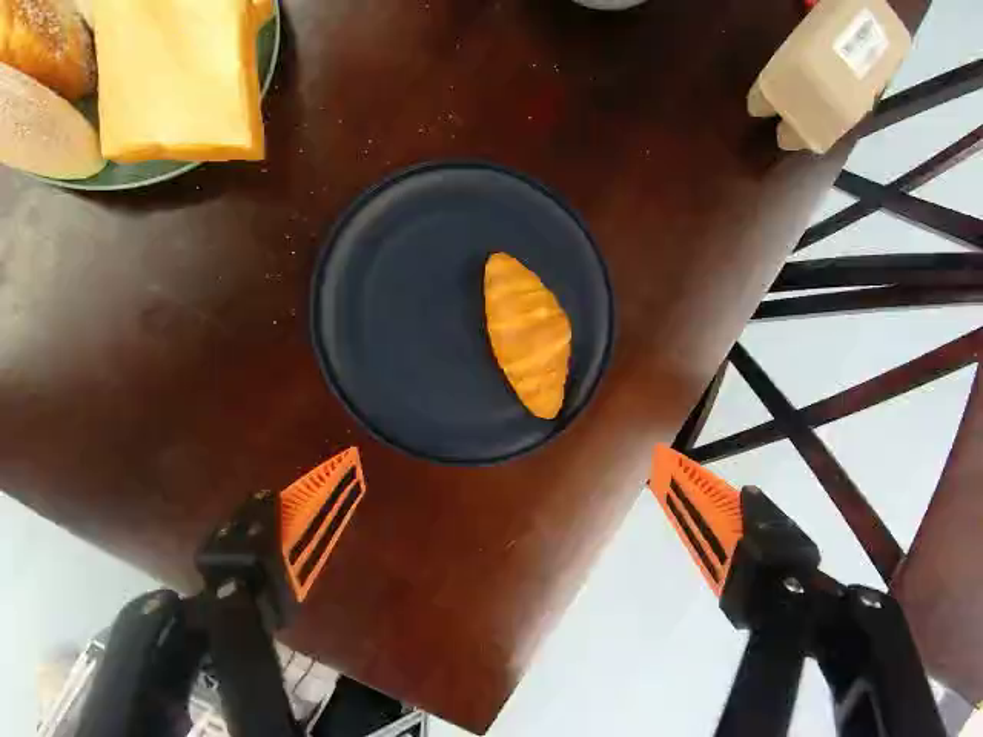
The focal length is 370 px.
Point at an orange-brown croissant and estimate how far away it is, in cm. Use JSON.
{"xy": [529, 333], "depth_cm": 29.0}
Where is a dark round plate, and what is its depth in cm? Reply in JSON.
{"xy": [395, 418], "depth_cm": 31.6}
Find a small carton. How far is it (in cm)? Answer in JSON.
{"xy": [830, 69], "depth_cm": 29.6}
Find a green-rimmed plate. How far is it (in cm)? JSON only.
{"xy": [171, 174], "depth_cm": 27.1}
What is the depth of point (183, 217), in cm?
28.9
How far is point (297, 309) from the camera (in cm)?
30.6
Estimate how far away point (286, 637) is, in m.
0.32
